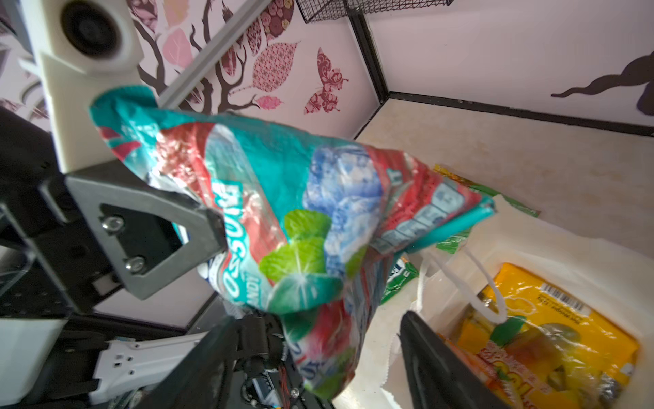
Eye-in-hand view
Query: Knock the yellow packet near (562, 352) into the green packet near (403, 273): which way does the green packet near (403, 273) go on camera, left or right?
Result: Left.
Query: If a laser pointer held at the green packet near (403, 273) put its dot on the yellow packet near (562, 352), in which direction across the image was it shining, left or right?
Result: Right.
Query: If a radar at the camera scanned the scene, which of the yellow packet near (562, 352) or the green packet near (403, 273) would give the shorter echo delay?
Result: The yellow packet.
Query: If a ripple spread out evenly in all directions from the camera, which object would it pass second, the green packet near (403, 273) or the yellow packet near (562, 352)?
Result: The green packet.
